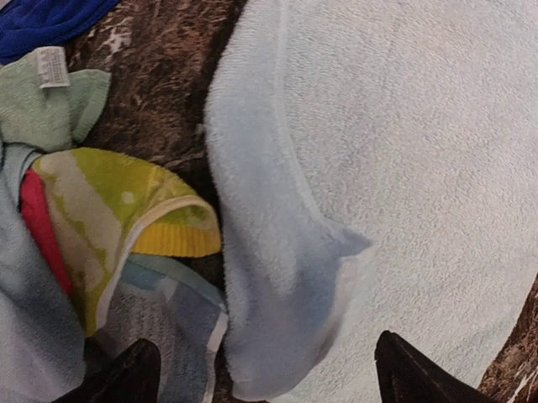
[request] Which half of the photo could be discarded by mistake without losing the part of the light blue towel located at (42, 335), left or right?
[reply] Right.
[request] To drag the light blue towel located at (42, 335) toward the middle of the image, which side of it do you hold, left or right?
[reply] Right.
